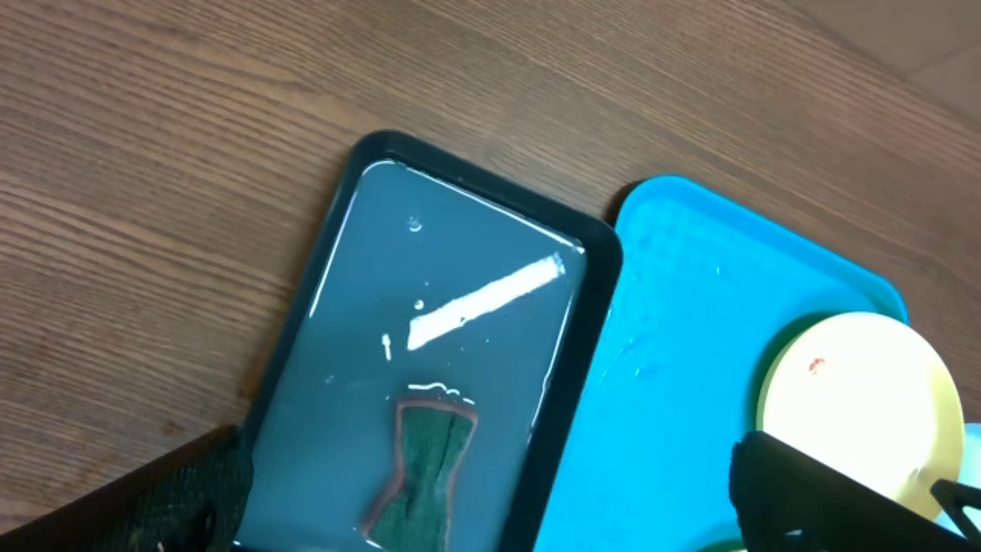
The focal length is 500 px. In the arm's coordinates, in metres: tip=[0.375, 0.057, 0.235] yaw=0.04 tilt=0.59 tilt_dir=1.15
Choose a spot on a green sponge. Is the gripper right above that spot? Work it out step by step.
Green sponge: pixel (406, 528)
Going straight down, the gripper lands at: (385, 353)
Offset right in the image ≈ 0.015 m
Offset up in the image ≈ -0.108 m
Image right, in the arm's axes = (cos(yaw), sin(yaw)) = (cos(0.04), sin(0.04)) = (0.999, 0.040)
Image up, in the arm's axes = (-sin(yaw), cos(yaw)) = (-0.040, 0.999)
Move = offset right × image right + offset up × image up = 0.015 × (0.999, 0.040) + (-0.108) × (-0.040, 0.999) = (0.019, -0.107) m
New position = tip + move = (0.375, 0.057) + (0.019, -0.107) = (0.394, -0.050) m
Length of the move = √(0.019² + (-0.107)²) = 0.109 m
Lined up (within 0.02 m)? 0.109 ≥ 0.02, so no
